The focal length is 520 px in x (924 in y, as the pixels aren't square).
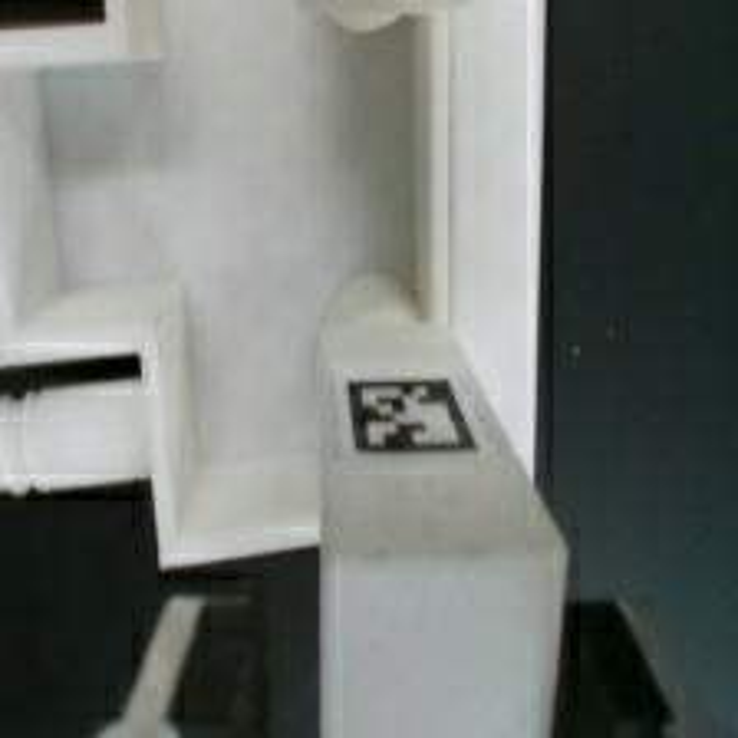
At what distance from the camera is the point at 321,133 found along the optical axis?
137mm

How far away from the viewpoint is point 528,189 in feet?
0.382

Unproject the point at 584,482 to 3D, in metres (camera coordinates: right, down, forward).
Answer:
(0.067, 0.021, 0.167)

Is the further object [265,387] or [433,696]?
[265,387]

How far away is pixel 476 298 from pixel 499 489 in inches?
2.22

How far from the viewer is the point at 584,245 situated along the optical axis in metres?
0.153

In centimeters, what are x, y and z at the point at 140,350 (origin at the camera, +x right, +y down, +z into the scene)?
(-5.3, -0.2, 11.8)

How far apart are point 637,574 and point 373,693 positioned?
142mm

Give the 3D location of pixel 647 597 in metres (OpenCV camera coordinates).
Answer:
(0.092, 0.045, 0.177)

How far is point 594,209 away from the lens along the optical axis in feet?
0.498

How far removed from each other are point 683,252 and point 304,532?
12.1 centimetres

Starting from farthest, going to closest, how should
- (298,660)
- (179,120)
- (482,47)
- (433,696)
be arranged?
(298,660) > (179,120) > (482,47) > (433,696)

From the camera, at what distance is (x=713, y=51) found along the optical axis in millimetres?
147

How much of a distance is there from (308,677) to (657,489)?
11.8cm

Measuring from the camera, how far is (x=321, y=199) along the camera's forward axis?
0.140 m

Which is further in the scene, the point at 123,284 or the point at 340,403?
the point at 123,284

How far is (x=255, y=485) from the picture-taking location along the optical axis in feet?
0.463

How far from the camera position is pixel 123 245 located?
0.449 ft

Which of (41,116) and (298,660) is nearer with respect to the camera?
(41,116)

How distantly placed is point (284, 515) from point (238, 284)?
0.038m

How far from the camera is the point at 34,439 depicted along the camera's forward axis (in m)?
0.126

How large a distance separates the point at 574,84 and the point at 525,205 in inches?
1.69

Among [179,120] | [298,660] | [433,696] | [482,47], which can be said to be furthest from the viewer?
[298,660]
